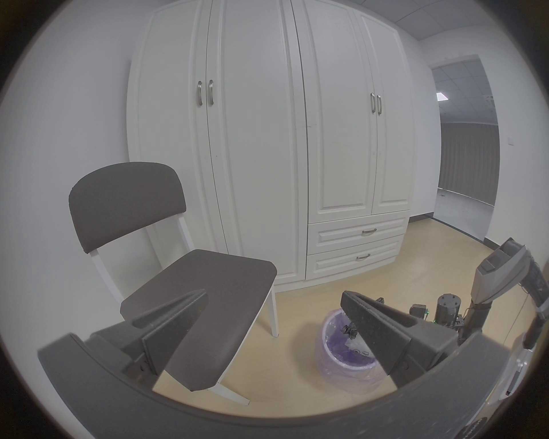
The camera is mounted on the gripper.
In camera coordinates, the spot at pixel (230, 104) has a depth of 18.8 in.
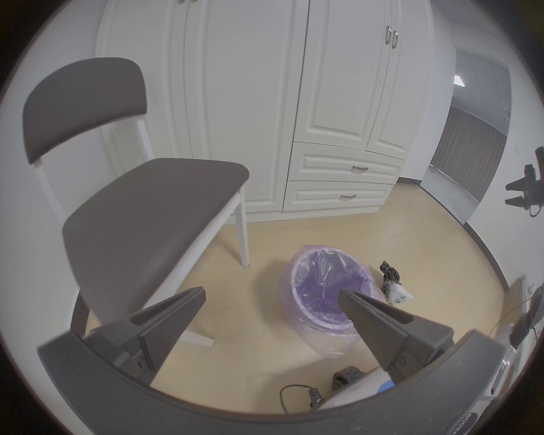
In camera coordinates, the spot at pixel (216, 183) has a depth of 10.8 in.
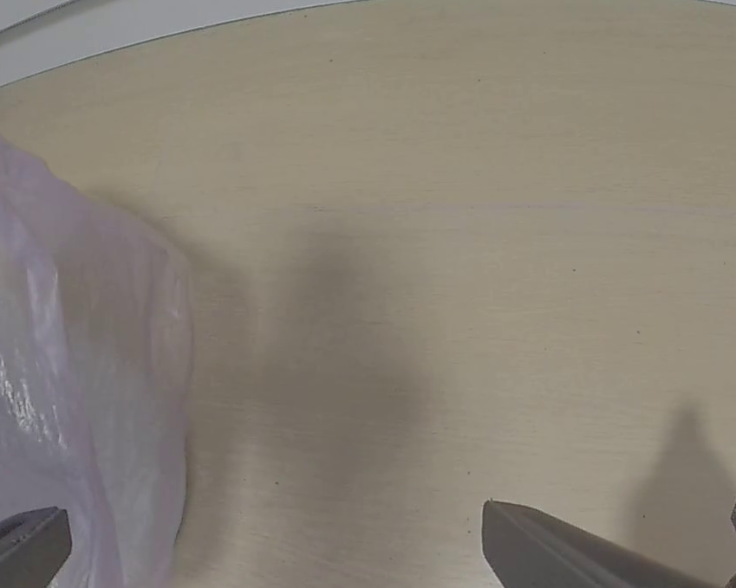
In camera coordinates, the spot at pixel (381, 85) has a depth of 14.1 in.
